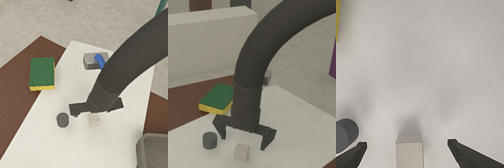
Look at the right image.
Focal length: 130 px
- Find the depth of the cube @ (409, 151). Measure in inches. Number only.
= 5.0
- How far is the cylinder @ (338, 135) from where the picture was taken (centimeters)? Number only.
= 12.7
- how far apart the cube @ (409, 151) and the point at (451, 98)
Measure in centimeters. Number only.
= 7.6
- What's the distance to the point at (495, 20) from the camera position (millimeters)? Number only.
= 166
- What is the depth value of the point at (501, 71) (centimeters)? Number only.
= 16.3
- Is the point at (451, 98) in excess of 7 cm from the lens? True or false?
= True.
